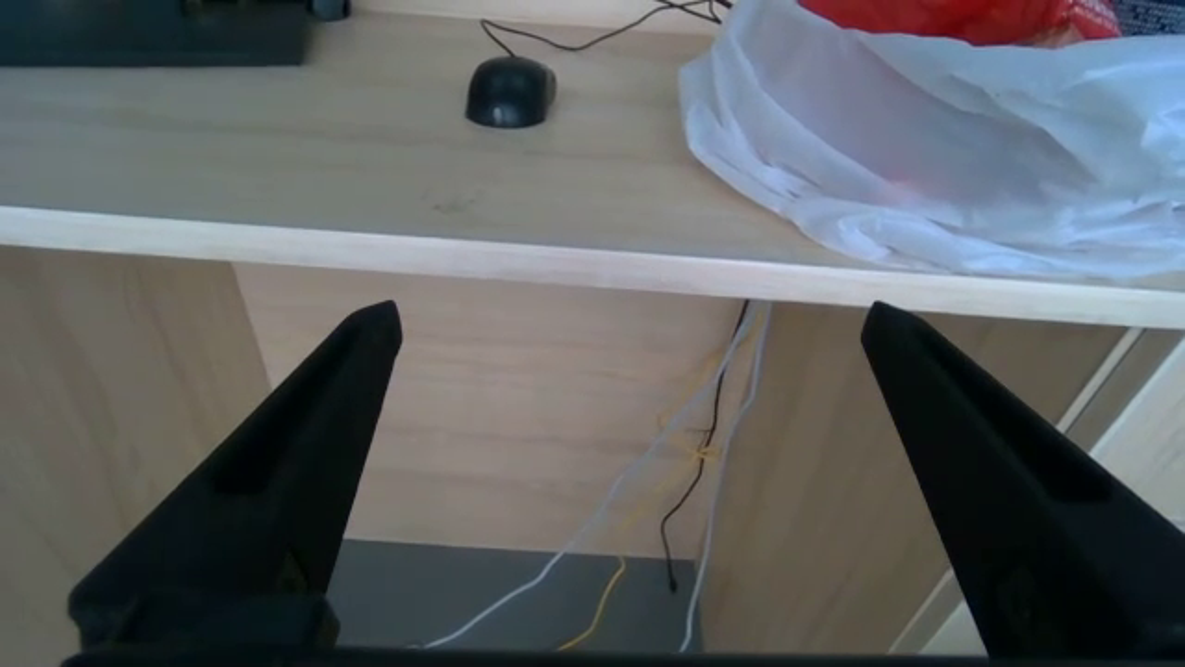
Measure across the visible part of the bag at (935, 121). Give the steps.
Physical size: about 9.3 cm
Edges: (922, 269), (943, 40)
Size in pixels = sqrt((943 - 922)^2 + (269 - 40)^2) = 230 px
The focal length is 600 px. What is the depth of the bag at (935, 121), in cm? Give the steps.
Distance = focal length * physical size / size in pixels = 600 * 9.3 / 230 = 24.3 cm
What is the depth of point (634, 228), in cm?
27.3
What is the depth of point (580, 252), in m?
0.256
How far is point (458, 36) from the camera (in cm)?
56.2
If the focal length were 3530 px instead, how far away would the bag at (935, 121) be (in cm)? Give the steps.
Distance = focal length * physical size / size in pixels = 3530 * 9.3 / 230 = 142.7 cm
